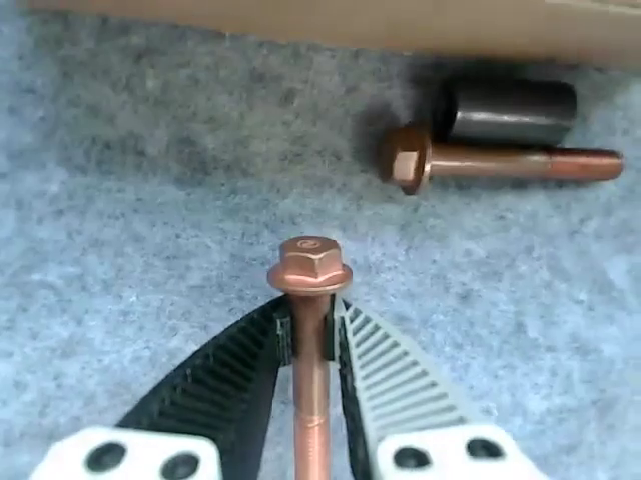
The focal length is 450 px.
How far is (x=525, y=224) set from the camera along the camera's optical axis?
0.135 meters

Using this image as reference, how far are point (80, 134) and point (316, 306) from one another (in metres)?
0.076

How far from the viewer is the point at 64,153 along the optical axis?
0.118 m

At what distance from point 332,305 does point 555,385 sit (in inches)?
3.26

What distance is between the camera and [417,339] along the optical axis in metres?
0.137

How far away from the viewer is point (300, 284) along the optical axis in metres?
0.107

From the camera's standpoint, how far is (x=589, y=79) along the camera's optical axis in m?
0.131

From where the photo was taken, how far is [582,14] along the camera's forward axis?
0.292ft

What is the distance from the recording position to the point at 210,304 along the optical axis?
129mm

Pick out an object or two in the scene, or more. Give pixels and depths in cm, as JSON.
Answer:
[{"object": "copper bolt", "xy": [309, 299], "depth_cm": 11.4}, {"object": "loose bolt", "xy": [501, 162], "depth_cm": 12.1}, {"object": "loose black sleeve", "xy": [512, 111], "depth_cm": 11.5}]

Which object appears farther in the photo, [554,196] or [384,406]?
[554,196]

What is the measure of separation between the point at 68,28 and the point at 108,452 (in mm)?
101

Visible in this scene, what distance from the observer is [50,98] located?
0.378 ft

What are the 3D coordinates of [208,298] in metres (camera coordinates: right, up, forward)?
(-0.032, -0.017, 0.128)

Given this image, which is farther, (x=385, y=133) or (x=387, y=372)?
(x=385, y=133)

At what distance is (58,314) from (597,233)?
15.9cm

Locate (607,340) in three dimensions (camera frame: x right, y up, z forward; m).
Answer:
(0.092, -0.032, 0.144)
